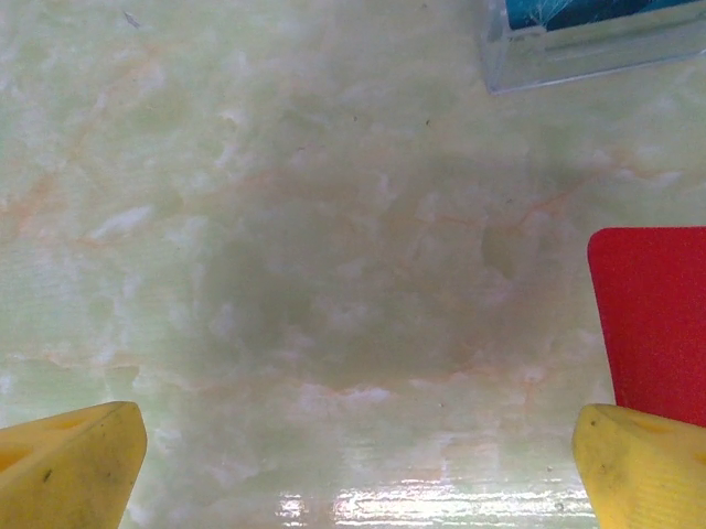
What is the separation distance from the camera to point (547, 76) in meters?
0.165

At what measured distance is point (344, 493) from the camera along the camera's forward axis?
16.5cm

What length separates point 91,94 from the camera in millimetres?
187

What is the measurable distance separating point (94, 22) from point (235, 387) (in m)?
0.170

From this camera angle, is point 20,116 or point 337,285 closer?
point 337,285

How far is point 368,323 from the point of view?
16.8 centimetres

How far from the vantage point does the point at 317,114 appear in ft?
0.573

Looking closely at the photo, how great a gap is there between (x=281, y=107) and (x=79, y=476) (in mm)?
145

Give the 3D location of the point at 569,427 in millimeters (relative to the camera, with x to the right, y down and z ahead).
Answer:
(79, 59, 157)

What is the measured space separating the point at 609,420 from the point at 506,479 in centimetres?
9.3

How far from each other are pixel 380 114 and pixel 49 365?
0.571 feet

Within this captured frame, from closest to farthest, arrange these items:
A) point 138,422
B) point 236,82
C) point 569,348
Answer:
point 138,422
point 569,348
point 236,82

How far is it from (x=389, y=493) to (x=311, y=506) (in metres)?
0.031

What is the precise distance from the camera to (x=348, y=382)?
16.7cm

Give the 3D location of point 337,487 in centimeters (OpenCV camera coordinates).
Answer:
(-0.6, 8.6, 16.6)

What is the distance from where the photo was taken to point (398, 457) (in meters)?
0.164

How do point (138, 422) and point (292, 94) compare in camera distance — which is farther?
point (292, 94)

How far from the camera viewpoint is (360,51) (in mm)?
174

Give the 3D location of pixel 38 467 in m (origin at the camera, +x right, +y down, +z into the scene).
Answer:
(-0.047, 0.030, 0.064)

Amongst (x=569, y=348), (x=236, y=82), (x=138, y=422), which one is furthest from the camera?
(x=236, y=82)

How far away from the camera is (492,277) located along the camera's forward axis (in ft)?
0.535

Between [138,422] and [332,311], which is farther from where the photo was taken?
[332,311]

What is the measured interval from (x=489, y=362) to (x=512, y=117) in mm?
94
